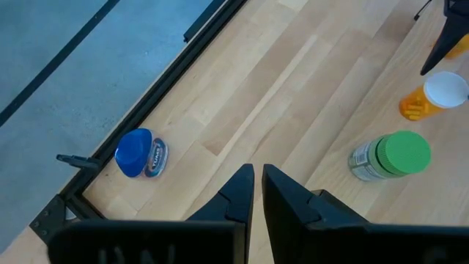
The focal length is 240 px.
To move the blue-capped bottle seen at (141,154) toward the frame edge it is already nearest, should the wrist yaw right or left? right
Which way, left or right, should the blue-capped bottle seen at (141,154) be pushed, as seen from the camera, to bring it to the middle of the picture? right
